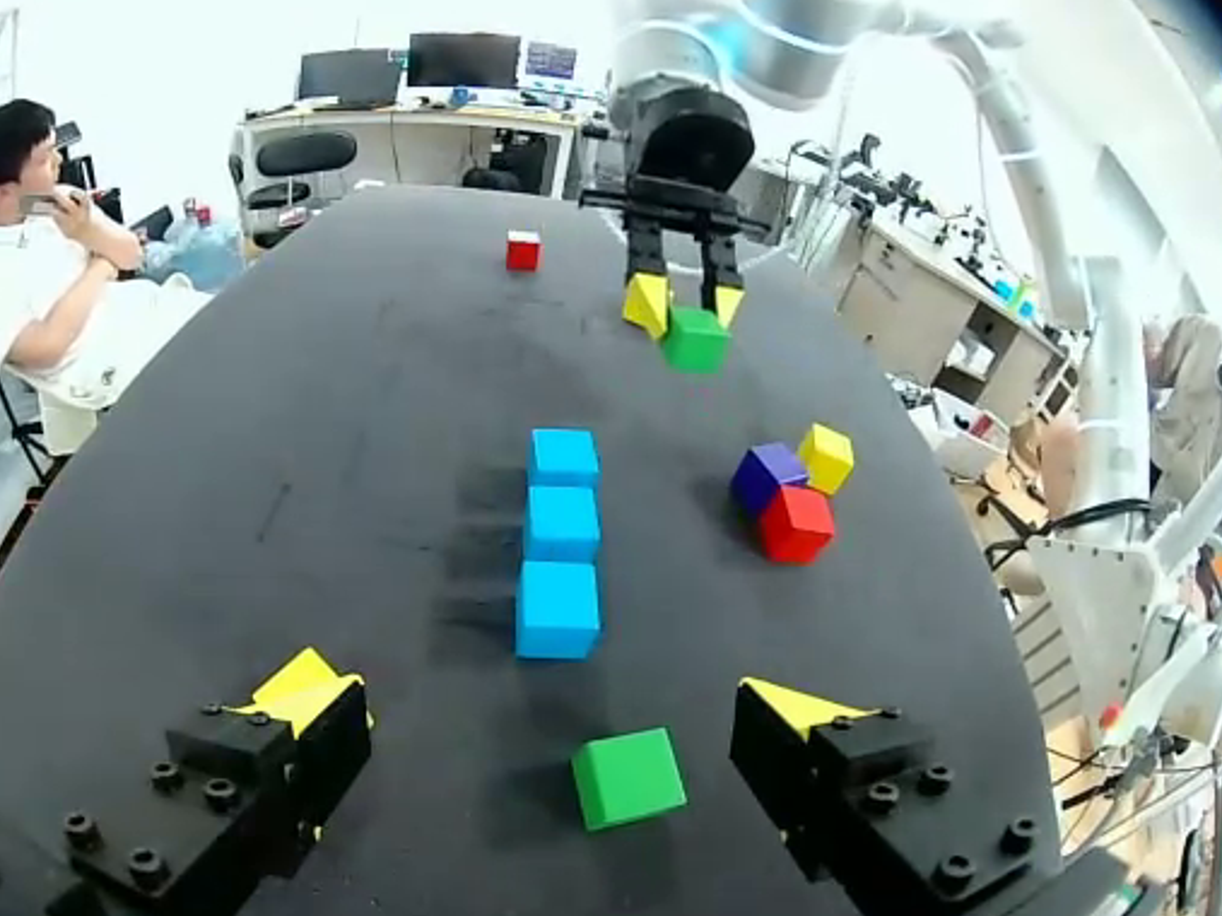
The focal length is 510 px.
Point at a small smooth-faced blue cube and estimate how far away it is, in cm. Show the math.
Pixel: (560, 514)
Opposite edges: (526, 524), (598, 524)
Size in pixels = 598 − 526 = 72 px
True size ≈ 3.2 cm
Depth = focal length × true size / size in pixels = 510 × 3.2 / 72 = 22.7 cm
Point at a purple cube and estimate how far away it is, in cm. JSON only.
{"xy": [770, 466], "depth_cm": 26.9}
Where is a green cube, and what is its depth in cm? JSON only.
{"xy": [625, 777], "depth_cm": 15.1}
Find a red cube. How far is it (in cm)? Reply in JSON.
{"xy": [796, 524], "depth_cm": 24.2}
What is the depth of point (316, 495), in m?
0.247
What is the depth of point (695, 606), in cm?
23.7
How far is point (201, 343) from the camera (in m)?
0.324
